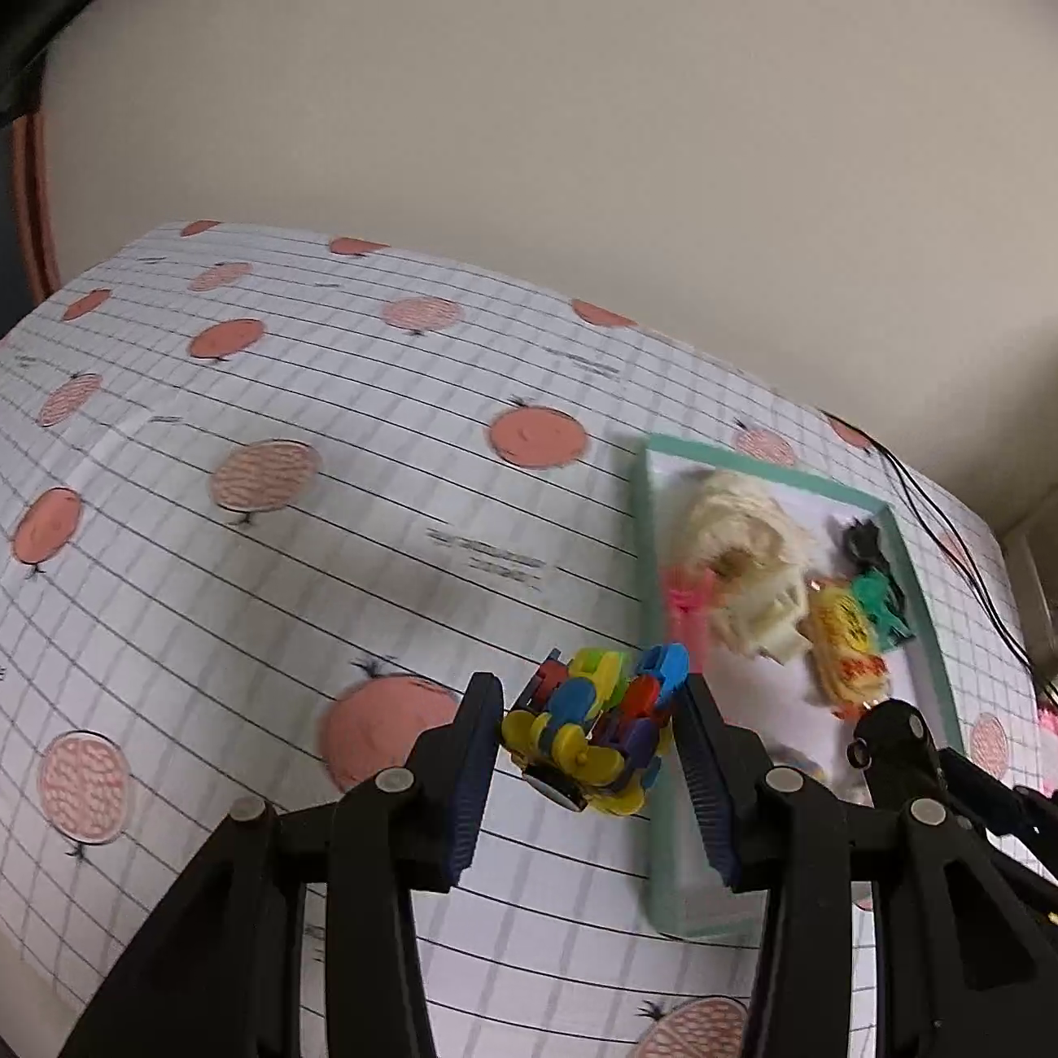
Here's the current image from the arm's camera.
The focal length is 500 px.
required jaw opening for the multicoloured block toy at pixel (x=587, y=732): 3 centimetres
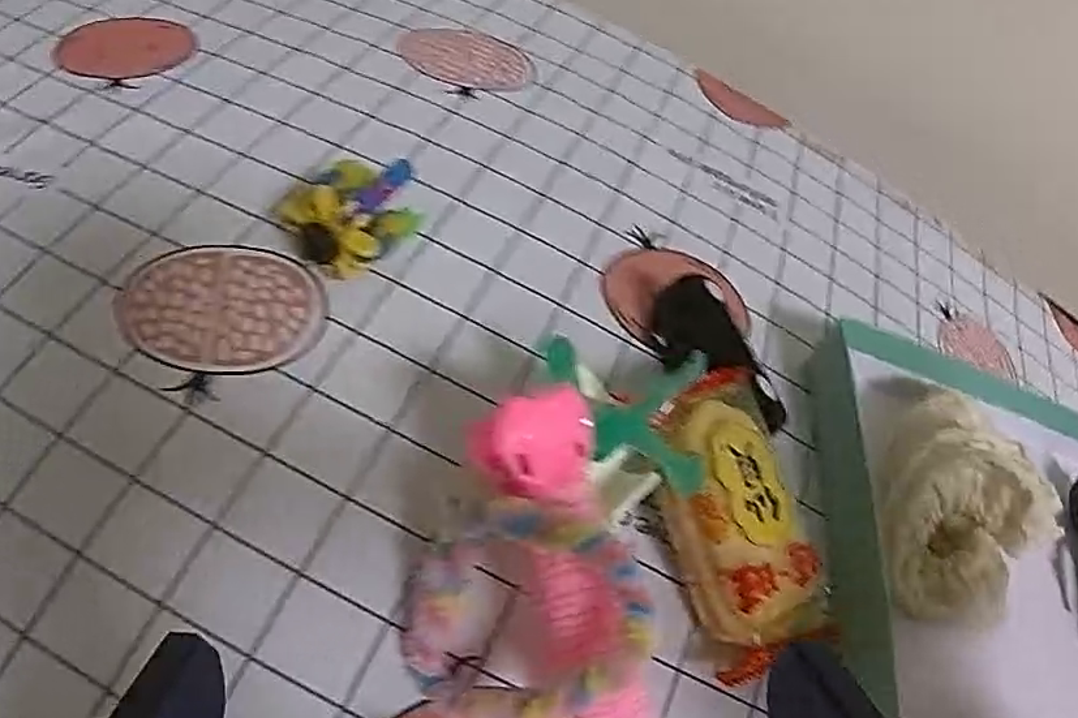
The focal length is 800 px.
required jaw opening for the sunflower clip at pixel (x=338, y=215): 5 centimetres
